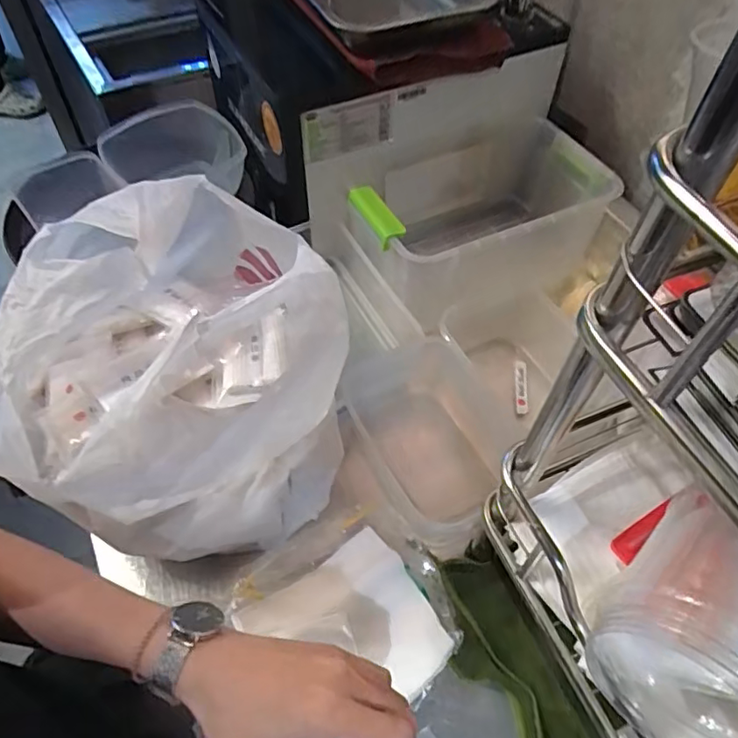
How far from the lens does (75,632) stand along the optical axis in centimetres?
32.9

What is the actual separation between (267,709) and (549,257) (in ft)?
2.03

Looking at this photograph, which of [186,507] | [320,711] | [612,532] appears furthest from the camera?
[186,507]

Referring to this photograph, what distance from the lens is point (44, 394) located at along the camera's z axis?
1.873ft

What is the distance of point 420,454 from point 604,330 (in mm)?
367

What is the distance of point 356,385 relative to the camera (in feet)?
2.13

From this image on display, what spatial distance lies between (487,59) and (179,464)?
66.2cm

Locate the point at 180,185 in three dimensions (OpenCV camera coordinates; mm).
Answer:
(-183, -179, 554)

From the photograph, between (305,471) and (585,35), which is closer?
(305,471)

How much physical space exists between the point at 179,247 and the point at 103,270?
143 mm

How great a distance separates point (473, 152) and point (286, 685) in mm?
719

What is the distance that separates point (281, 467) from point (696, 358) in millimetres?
374

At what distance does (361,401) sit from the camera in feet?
2.24

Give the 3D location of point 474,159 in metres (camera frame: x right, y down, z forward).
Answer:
(0.151, -0.298, 0.815)

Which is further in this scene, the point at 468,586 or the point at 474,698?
the point at 474,698

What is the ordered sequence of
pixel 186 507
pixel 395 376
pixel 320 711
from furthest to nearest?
pixel 395 376 → pixel 186 507 → pixel 320 711

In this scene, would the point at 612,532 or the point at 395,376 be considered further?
the point at 395,376

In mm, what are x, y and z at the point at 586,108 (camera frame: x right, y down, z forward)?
(357, -427, 946)

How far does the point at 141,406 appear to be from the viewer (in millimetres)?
342

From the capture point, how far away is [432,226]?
87.1 centimetres

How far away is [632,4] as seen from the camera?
0.81 metres

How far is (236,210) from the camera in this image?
537 millimetres

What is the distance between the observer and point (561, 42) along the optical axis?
75.4 centimetres
